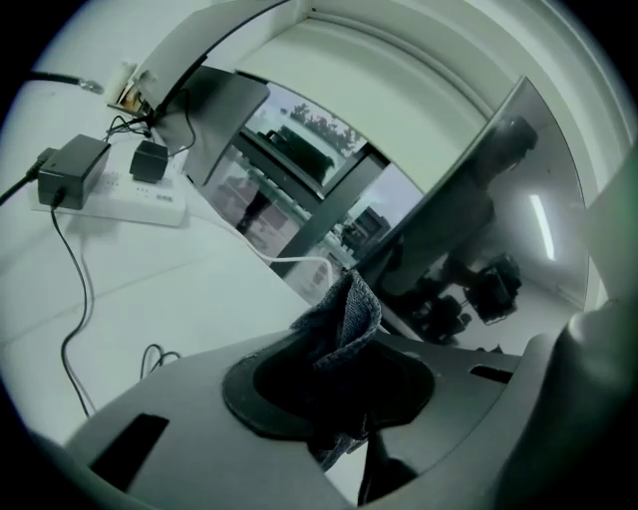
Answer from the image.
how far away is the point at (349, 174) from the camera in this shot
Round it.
Approx. 52 centimeters.
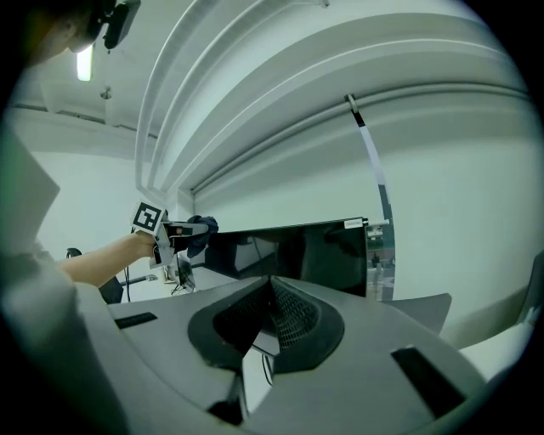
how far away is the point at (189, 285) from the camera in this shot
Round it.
Approx. 89 centimeters.
